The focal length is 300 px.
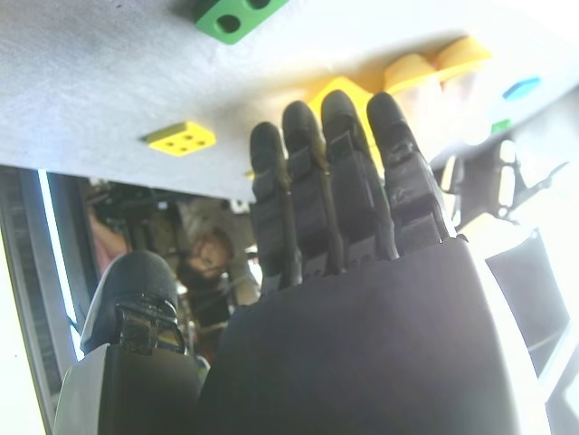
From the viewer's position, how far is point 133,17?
13.2cm

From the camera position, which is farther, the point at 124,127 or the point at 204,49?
the point at 124,127

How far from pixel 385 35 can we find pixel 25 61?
0.203m

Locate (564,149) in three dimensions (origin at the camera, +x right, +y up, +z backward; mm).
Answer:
(433, 140, -499)

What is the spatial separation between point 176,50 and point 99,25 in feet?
0.123

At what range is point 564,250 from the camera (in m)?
0.536

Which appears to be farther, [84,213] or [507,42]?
[84,213]

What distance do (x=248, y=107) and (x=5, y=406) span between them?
437 mm

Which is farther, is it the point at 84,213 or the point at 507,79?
the point at 84,213

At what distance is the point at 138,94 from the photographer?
18.9 cm

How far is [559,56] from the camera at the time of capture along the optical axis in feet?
1.009

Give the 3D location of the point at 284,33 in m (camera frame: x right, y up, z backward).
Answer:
(-0.014, 0.114, -0.170)

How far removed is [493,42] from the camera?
0.243 meters

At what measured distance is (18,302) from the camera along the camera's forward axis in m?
0.357

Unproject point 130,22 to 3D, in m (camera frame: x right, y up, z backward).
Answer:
(-0.082, 0.096, -0.134)

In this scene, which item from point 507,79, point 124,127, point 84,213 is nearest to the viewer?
point 124,127

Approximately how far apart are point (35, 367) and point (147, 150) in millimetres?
322

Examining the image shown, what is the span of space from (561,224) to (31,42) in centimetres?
71.2

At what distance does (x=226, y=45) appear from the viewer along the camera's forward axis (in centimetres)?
16.7

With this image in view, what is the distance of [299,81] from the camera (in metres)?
0.224

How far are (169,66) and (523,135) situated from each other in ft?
2.135

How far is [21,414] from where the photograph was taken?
13.40 inches

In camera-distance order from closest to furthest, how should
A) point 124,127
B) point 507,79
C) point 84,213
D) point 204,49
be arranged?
point 204,49, point 124,127, point 507,79, point 84,213
